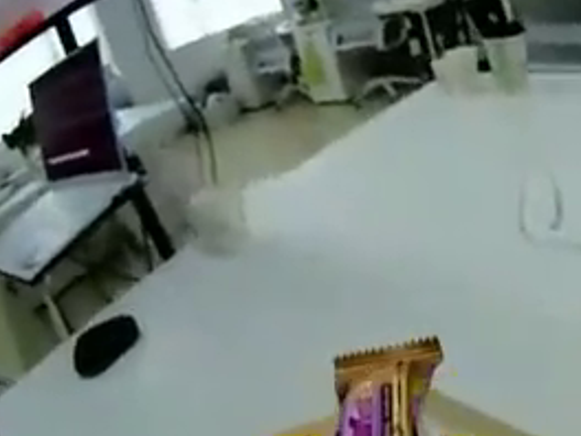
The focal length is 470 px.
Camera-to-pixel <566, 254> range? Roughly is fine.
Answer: about 0.4 m
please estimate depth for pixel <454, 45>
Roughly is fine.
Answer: about 3.6 m
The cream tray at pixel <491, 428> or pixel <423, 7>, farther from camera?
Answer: pixel <423, 7>
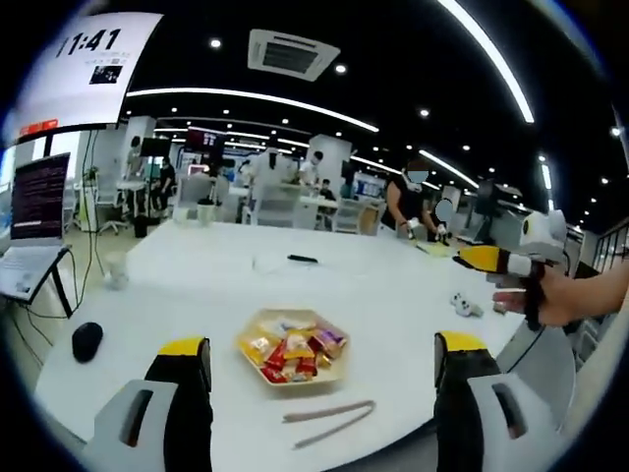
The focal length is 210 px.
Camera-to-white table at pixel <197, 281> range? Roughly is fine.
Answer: about 0.5 m
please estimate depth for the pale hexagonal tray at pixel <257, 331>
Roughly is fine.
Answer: about 0.4 m
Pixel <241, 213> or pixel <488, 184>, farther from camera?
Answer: pixel <241, 213>
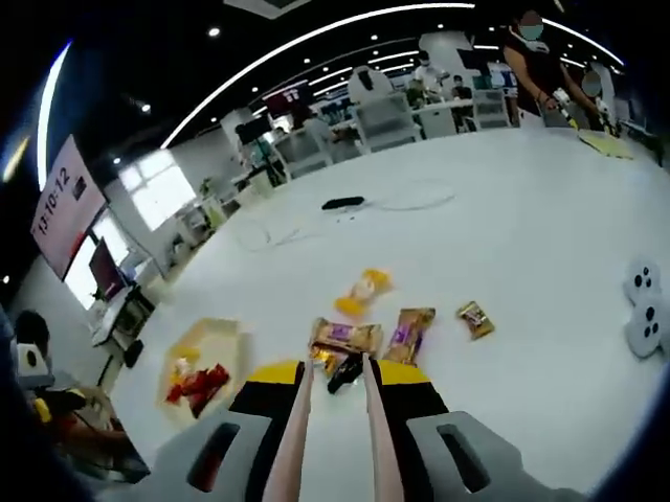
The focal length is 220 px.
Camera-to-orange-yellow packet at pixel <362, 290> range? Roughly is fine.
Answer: about 0.3 m
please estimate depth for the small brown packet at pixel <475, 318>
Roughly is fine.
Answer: about 0.2 m
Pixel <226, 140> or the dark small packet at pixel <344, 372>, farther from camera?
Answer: pixel <226, 140>
